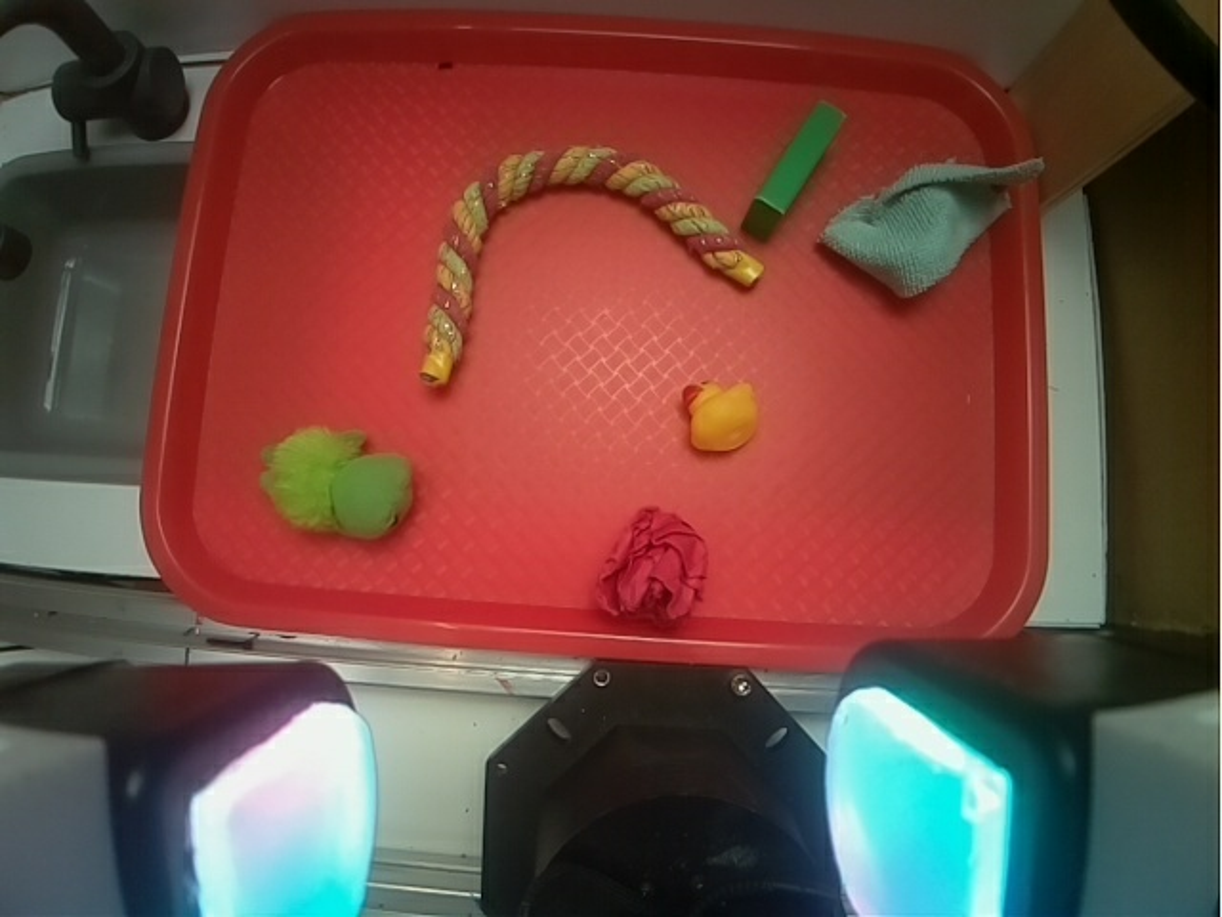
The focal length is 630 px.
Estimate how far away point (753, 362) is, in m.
0.29
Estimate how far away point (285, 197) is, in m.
0.30
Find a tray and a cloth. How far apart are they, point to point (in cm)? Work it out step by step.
Tray: at (881, 511), depth ≈ 28.4 cm
Cloth: at (905, 234), depth ≈ 27.3 cm
Offset in the image plane ≈ 12.4 cm
Depth offset = 28.4 − 27.3 = 1.1 cm
Total distance = √(offset in the image plane² + depth offset²) = √(12.4² + 1.1²) = 12.4 cm
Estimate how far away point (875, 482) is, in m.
0.28
